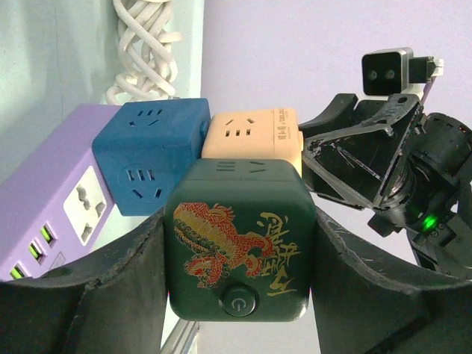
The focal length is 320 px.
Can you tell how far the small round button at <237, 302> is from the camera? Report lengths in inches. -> Somewhere near 4.7 inches.
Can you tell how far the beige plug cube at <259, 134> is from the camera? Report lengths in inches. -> Somewhere near 7.7 inches.
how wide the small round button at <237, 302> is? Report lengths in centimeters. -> Probably around 1.3 centimeters.
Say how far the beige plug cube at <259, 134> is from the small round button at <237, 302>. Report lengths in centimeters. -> Somewhere around 10.6 centimeters.
